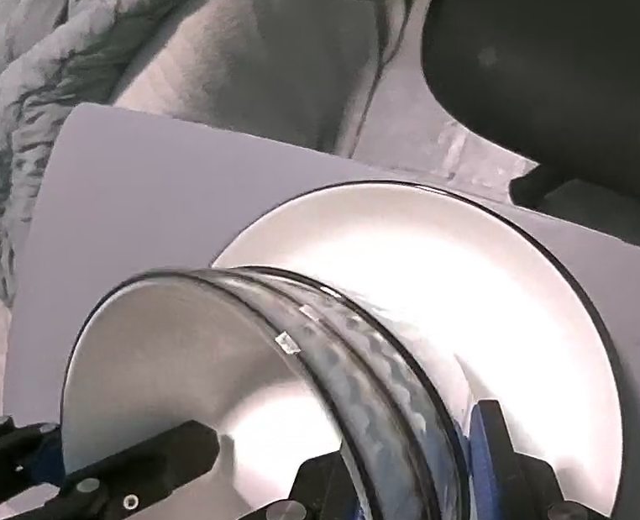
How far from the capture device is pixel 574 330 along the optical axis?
133 millimetres

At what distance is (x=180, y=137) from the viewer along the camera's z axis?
29.7 cm

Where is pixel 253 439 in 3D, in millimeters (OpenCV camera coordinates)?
(-24, 59, 166)

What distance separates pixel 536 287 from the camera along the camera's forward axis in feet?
0.462

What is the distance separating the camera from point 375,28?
3.164 feet

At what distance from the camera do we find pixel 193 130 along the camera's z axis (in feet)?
0.955

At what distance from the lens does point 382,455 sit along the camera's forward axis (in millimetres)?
84

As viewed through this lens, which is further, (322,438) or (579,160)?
(579,160)

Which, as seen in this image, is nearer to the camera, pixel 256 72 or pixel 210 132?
pixel 210 132

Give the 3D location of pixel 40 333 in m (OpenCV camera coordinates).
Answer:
(-0.229, 0.054, 0.373)

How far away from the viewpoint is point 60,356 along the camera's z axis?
35.3cm

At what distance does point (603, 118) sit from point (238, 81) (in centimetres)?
57.8

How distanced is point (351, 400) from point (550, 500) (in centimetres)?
4.0

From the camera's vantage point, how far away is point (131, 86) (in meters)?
0.744

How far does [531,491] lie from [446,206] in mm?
97

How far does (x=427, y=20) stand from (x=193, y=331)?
439 mm

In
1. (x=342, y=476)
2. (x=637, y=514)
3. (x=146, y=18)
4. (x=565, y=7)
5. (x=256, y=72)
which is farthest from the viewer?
(x=256, y=72)

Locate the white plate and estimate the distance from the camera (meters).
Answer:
(525, 282), 0.143 meters
